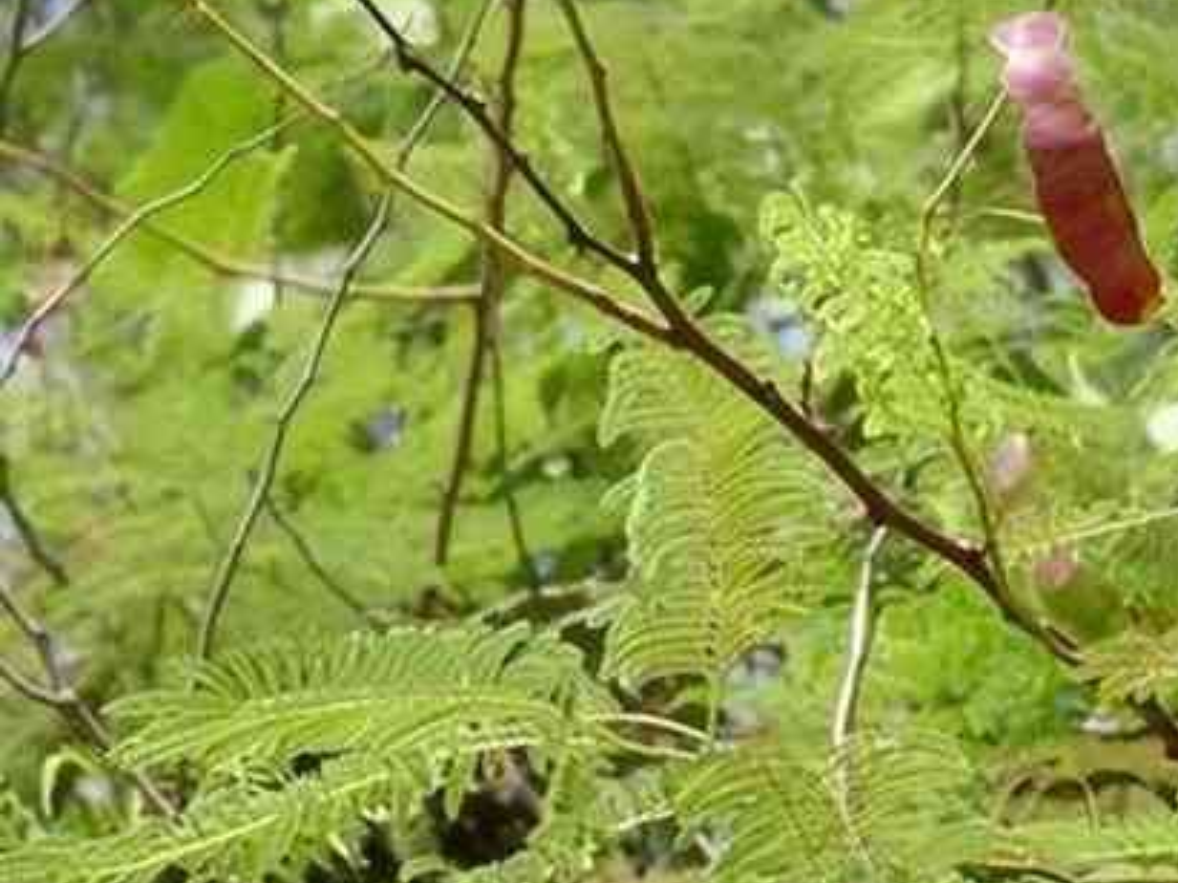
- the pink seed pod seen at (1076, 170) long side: 0.08 meters
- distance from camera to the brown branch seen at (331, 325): 1.57 meters
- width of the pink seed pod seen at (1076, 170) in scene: 0.02 meters
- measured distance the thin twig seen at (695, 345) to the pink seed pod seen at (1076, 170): 0.11 meters
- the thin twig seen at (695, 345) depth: 1.25 meters
